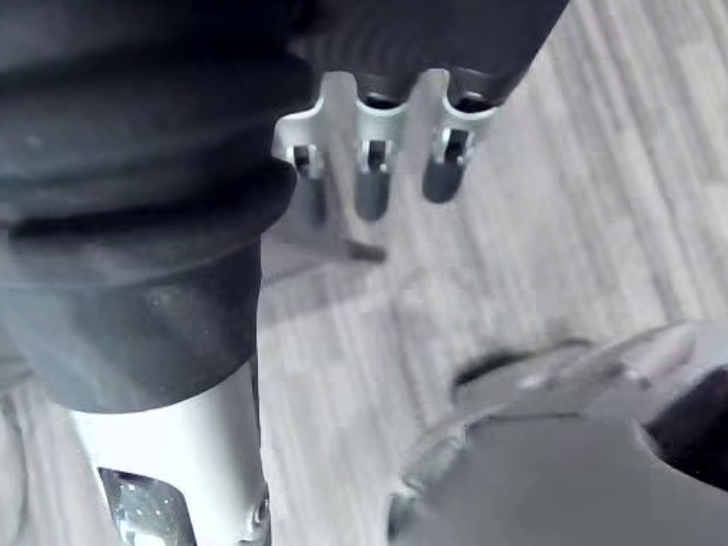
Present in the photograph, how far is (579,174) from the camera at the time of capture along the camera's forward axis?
554 millimetres

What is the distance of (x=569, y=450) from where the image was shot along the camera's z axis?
16.3 cm

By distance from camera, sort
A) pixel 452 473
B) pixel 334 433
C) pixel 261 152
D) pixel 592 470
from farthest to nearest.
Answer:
pixel 334 433
pixel 452 473
pixel 592 470
pixel 261 152

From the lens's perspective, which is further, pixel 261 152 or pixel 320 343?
pixel 320 343

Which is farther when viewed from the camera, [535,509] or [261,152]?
[535,509]

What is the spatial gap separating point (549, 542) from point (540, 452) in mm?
41

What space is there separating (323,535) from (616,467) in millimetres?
602

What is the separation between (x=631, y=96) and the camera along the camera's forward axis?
1.765 ft

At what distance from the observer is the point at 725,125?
49.9 cm

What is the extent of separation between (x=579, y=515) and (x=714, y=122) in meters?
0.56

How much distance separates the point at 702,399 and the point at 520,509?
9.3 centimetres

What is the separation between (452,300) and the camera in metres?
0.60

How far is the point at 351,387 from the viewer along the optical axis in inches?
25.29

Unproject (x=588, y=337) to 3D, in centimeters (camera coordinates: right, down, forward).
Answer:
(28.1, 8.1, 53.5)

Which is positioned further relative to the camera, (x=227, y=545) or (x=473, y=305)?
(x=473, y=305)

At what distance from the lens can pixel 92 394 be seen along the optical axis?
2.49 inches

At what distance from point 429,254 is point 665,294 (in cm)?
29.2

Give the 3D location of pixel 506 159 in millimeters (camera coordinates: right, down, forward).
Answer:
(194, -154, 589)

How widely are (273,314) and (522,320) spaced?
0.39 metres

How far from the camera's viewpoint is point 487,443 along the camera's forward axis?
0.645 ft

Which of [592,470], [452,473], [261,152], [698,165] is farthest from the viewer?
[698,165]

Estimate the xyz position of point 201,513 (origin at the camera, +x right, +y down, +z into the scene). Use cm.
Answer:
(-2.8, 4.2, 7.3)

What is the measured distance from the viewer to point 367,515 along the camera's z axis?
605 mm
